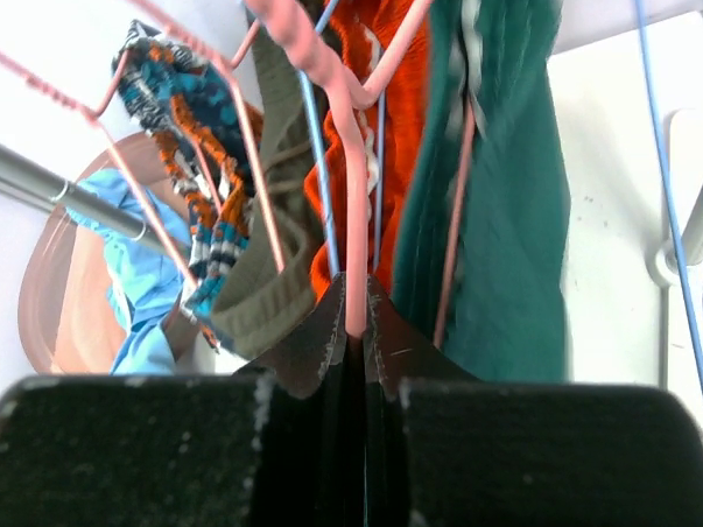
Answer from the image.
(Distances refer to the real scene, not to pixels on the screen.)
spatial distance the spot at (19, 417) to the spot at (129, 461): 1.1 centimetres
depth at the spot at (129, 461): 3.6 centimetres
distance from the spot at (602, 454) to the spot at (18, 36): 67.3 centimetres
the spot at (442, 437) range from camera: 3.7 centimetres
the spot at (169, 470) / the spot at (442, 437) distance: 2.3 centimetres
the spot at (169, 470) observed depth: 3.6 centimetres
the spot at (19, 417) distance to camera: 3.8 centimetres
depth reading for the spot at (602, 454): 3.7 centimetres
